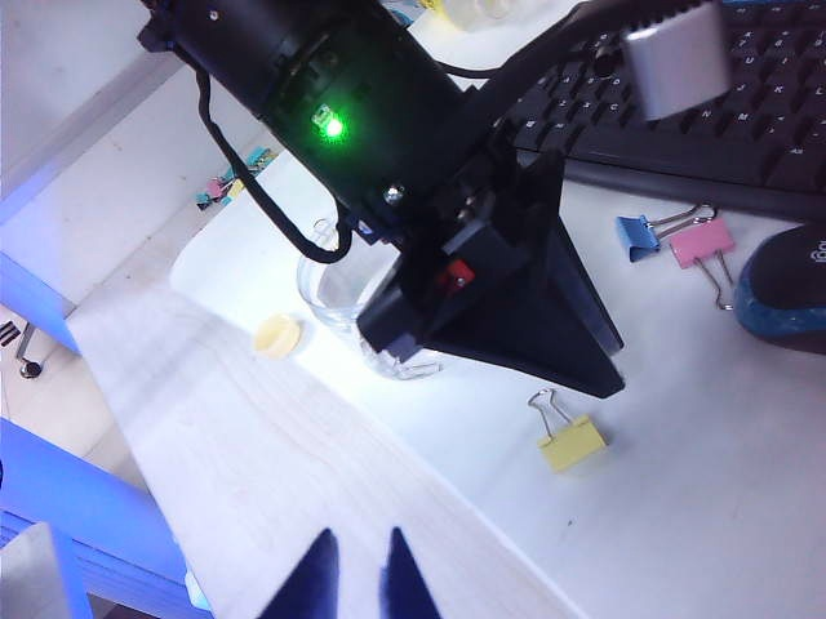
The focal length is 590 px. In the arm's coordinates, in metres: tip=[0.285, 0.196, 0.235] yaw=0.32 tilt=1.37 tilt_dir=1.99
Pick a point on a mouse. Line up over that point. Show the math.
Mouse: at (781, 286)
Going straight down, the gripper lands: below the image
Gap right in the image ≈ 0.106 m
Gap up in the image ≈ 0.132 m
Image right, in the arm's axes = (cos(yaw), sin(yaw)) = (cos(0.32), sin(0.32)) = (0.949, 0.315)
Image up, in the arm's axes = (-sin(yaw), cos(yaw)) = (-0.315, 0.949)
Move = gap right × image right + gap up × image up = 0.106 × (0.949, 0.315) + 0.132 × (-0.315, 0.949) = (0.059, 0.159) m
Goal = tip + move = (0.285, 0.196) + (0.059, 0.159) = (0.344, 0.355) m
Length of the move = √(0.059² + 0.159²) = 0.170 m
Lined up already (within 0.02 m)? 0.170 ≥ 0.02, so no
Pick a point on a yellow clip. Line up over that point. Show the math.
Yellow clip: at (563, 448)
Going straight down, the gripper lands: below the image
Gap right in the image ≈ 0.005 m
Gap up in the image ≈ 0.101 m
Image right, in the arm's axes = (cos(yaw), sin(yaw)) = (cos(0.32), sin(0.32)) = (0.949, 0.315)
Image up, in the arm's axes = (-sin(yaw), cos(yaw)) = (-0.315, 0.949)
Move = gap right × image right + gap up × image up = 0.005 × (0.949, 0.315) + 0.101 × (-0.315, 0.949) = (-0.027, 0.097) m
Goal = tip + move = (0.285, 0.196) + (-0.027, 0.097) = (0.258, 0.293) m
Length of the move = √((-0.027)² + 0.097²) = 0.101 m
Lined up already (within 0.02 m)? 0.101 ≥ 0.02, so no
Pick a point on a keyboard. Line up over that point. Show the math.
Keyboard: at (746, 151)
Going straight down, the gripper lands: below the image
Gap right in the image ≈ 0.125 m
Gap up in the image ≈ 0.223 m
Image right, in the arm's axes = (cos(yaw), sin(yaw)) = (cos(0.32), sin(0.32)) = (0.949, 0.315)
Image up, in the arm's axes = (-sin(yaw), cos(yaw)) = (-0.315, 0.949)
Move = gap right × image right + gap up × image up = 0.125 × (0.949, 0.315) + 0.223 × (-0.315, 0.949) = (0.048, 0.251) m
Goal = tip + move = (0.285, 0.196) + (0.048, 0.251) = (0.333, 0.447) m
Length of the move = √(0.048² + 0.251²) = 0.256 m
Lined up already (within 0.02 m)? 0.256 ≥ 0.02, so no
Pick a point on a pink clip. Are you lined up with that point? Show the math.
Pink clip: at (701, 241)
Going straight down, the gripper lands: below the image
Gap right in the image ≈ 0.091 m
Gap up in the image ≈ 0.193 m
Image right, in the arm's axes = (cos(yaw), sin(yaw)) = (cos(0.32), sin(0.32)) = (0.949, 0.315)
Image up, in the arm's axes = (-sin(yaw), cos(yaw)) = (-0.315, 0.949)
Move = gap right × image right + gap up × image up = 0.091 × (0.949, 0.315) + 0.193 × (-0.315, 0.949) = (0.026, 0.212) m
Goal = tip + move = (0.285, 0.196) + (0.026, 0.212) = (0.311, 0.408) m
Length of the move = √(0.026² + 0.212²) = 0.214 m
Lined up (within 0.02 m)? 0.214 ≥ 0.02, so no
